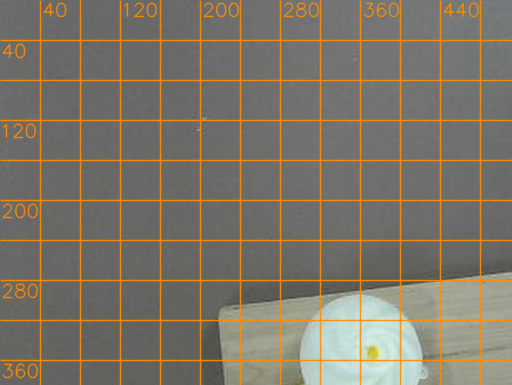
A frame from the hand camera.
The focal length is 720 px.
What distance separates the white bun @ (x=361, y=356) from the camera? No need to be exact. 13 inches
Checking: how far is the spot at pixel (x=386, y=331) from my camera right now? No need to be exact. 13 inches
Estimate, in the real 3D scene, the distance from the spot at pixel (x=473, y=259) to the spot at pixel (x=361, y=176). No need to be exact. 3 inches
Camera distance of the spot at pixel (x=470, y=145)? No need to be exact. 16 inches
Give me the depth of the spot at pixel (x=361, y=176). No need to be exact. 16 inches
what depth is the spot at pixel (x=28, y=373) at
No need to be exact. 15 inches
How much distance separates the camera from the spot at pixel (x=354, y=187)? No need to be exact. 16 inches
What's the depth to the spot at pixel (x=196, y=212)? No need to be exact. 16 inches
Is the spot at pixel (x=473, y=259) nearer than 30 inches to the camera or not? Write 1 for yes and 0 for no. 1
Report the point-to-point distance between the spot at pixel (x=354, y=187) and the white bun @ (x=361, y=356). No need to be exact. 4 inches
